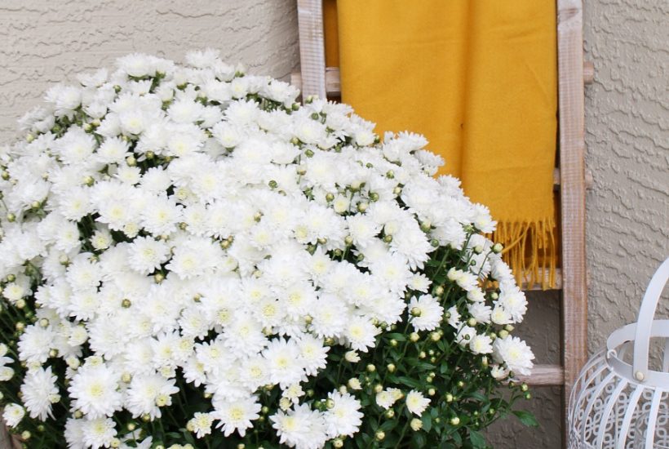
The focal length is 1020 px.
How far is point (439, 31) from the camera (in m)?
1.43
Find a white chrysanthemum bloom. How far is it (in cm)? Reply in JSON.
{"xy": [95, 391], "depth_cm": 97.0}
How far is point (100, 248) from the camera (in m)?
1.03
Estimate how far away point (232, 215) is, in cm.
102.1
